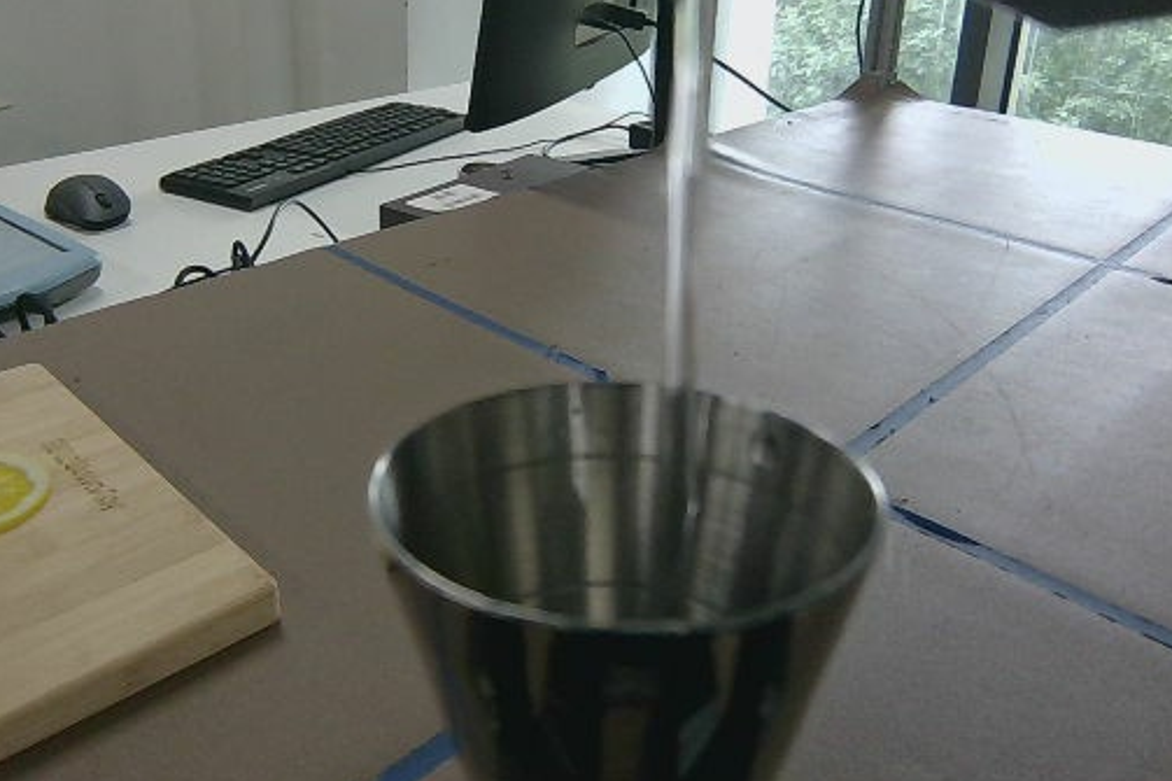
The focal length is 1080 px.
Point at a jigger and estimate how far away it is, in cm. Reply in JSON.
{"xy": [627, 565], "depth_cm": 20.1}
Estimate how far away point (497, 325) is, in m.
0.659
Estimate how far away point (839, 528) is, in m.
0.175
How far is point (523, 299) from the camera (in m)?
0.697
